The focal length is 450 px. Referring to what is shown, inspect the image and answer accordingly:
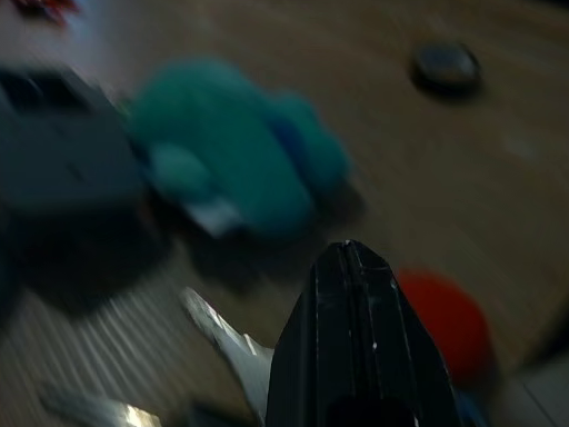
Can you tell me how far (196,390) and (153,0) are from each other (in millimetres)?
344

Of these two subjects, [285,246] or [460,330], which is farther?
[285,246]

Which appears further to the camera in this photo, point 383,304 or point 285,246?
point 285,246

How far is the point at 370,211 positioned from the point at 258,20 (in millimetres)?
226

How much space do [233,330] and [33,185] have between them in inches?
3.32

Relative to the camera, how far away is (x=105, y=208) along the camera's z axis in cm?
16.3

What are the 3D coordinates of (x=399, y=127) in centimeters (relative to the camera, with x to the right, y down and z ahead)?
(6.5, -4.9, 24.6)

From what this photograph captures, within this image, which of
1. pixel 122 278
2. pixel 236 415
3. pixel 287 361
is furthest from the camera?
pixel 122 278

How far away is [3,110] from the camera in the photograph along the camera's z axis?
16.6 cm

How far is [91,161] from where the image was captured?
0.553ft

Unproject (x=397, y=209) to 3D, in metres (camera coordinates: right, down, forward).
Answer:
(0.052, -0.002, 0.199)

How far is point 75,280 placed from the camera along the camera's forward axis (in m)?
0.172

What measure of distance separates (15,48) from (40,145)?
0.191 m

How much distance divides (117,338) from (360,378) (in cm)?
11.4

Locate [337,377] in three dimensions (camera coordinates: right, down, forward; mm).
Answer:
(8, 24, 66)

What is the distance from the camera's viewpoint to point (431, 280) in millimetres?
149

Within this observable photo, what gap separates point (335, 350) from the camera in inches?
2.75

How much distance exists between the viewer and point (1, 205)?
148mm

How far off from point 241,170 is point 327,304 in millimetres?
96

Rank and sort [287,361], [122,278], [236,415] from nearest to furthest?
1. [287,361]
2. [236,415]
3. [122,278]

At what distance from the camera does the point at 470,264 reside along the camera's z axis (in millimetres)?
177

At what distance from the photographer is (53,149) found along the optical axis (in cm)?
16.5

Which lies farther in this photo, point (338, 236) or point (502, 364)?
point (338, 236)
